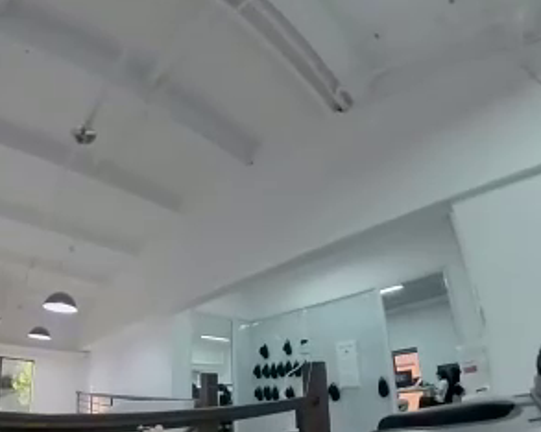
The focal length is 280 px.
[INFO] depth diff point column 261, row 47 - the dark railing @ column 41, row 425: 1.92 m
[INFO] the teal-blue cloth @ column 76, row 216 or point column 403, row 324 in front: teal-blue cloth not found
